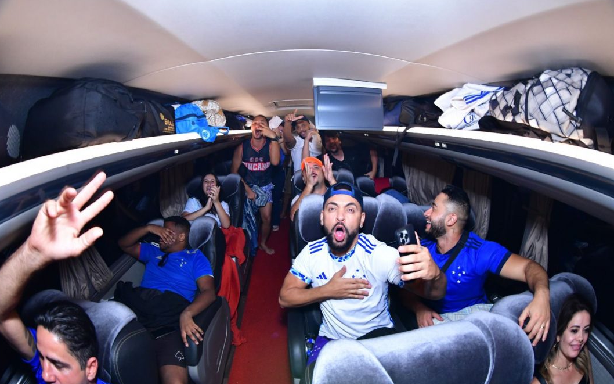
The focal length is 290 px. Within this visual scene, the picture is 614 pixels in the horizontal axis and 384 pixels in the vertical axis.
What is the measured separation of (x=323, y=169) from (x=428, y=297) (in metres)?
2.17

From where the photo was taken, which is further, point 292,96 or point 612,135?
point 292,96

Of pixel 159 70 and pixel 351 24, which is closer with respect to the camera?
pixel 351 24

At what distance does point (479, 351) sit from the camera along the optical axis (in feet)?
3.58

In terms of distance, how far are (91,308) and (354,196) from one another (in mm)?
1820

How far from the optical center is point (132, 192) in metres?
3.36

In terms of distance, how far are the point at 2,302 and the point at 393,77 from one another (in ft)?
9.05

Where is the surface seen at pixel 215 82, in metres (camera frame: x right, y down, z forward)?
(-0.82, -0.98, 2.64)

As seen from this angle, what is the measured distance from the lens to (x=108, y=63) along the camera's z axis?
164 centimetres

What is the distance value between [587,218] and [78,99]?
3439 mm

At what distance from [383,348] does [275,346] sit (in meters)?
2.67

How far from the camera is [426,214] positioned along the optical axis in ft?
8.79

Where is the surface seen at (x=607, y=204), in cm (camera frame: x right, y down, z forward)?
(115, 5, 113)

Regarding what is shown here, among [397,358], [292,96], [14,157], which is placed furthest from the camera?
[292,96]

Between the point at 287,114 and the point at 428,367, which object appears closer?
the point at 428,367

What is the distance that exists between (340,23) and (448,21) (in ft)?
1.67

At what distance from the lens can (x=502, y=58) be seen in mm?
1678

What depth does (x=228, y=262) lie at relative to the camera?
3.42 m

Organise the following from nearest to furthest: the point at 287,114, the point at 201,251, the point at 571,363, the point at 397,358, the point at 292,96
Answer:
the point at 397,358
the point at 571,363
the point at 201,251
the point at 292,96
the point at 287,114

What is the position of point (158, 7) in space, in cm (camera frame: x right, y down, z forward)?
(-60, -74, 118)

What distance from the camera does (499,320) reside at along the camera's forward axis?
1.15 meters

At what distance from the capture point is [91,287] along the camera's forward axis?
2452 mm

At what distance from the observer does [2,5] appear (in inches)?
36.0
